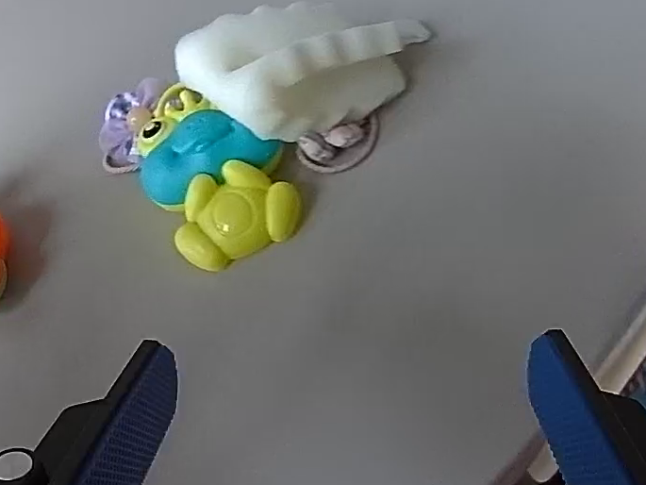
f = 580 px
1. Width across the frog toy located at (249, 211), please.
0.027 metres.
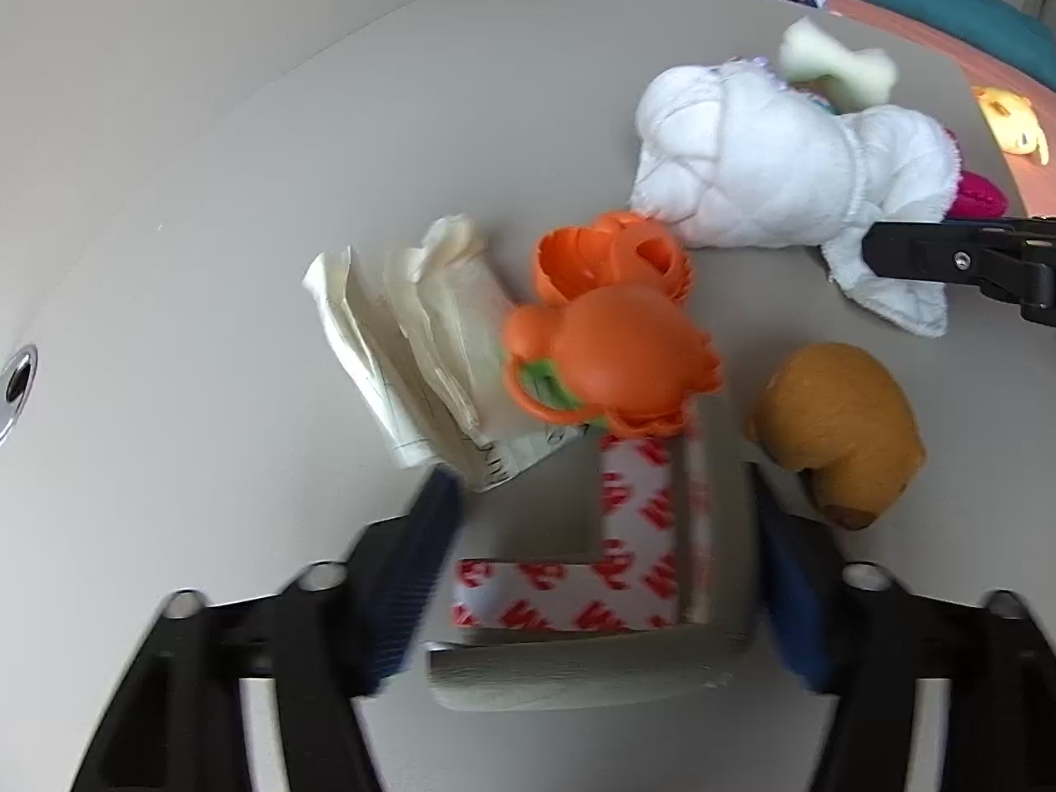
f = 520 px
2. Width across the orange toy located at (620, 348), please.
0.035 metres.
